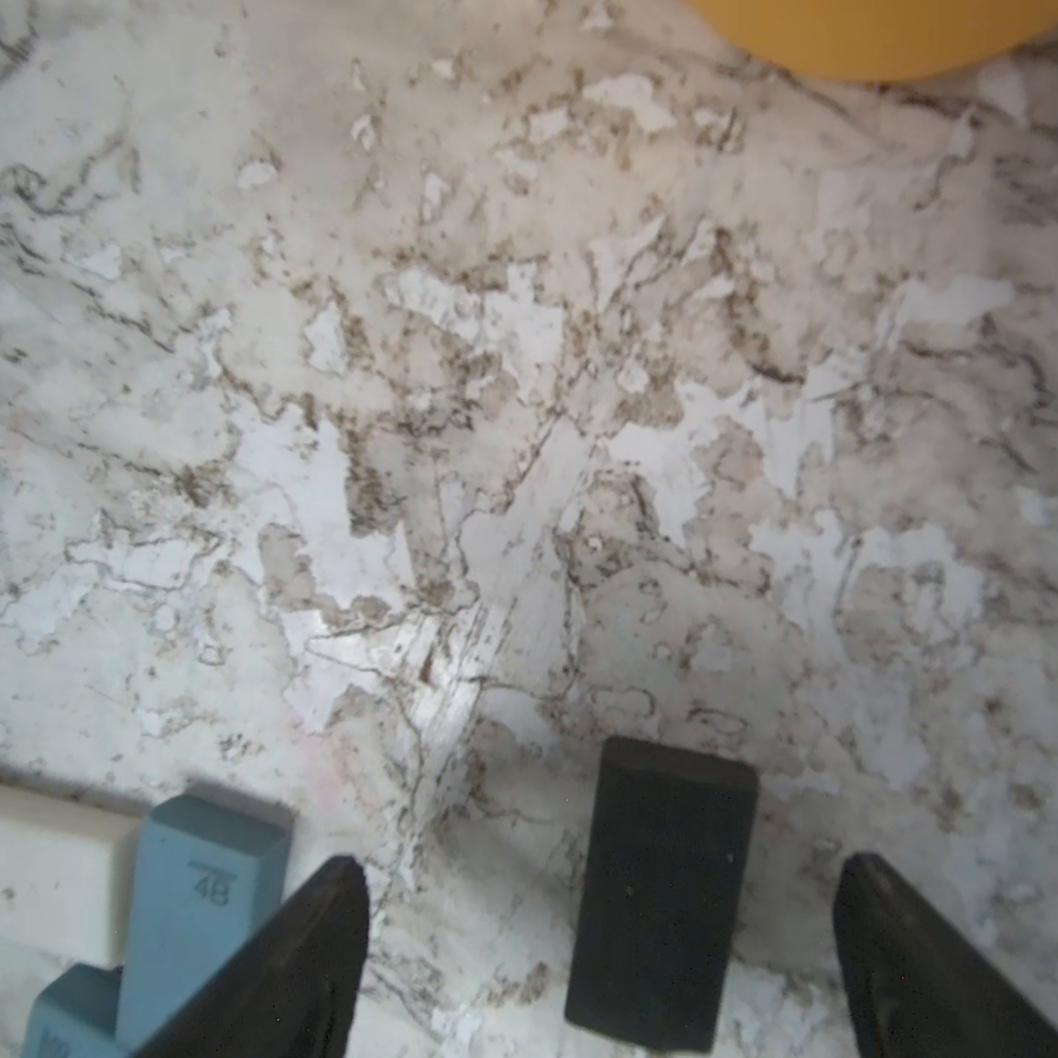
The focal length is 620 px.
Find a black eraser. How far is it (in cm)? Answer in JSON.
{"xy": [662, 880], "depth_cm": 9.7}
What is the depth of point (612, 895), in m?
0.10
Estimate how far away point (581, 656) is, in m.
0.10
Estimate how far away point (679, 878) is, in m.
0.10
